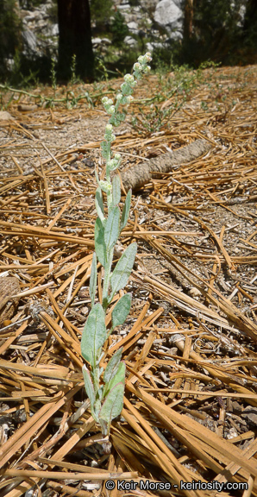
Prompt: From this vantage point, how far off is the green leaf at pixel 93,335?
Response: Around 15.4 cm

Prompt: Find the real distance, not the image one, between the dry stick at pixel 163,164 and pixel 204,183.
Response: Around 3.9 cm

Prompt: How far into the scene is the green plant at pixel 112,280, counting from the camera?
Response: Around 17.0 cm

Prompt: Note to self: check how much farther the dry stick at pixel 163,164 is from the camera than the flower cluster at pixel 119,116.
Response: Around 19.2 cm

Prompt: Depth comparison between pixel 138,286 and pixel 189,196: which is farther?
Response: Pixel 189,196

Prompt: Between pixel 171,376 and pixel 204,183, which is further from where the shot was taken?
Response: Pixel 204,183

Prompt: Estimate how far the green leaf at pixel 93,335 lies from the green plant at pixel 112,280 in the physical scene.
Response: Around 2.5 cm

